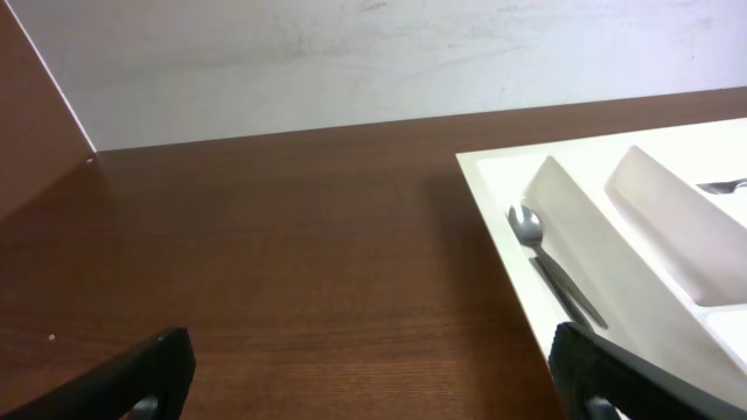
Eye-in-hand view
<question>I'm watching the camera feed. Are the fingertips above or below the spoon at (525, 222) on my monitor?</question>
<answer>Below.</answer>
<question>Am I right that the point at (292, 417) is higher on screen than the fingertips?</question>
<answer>No.</answer>
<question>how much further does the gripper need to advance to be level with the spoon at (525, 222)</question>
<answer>Approx. 235 mm.</answer>
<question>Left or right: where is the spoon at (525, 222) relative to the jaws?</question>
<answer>Right.</answer>
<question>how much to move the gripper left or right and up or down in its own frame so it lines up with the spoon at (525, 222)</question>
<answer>Right: 137 mm; down: 89 mm.</answer>
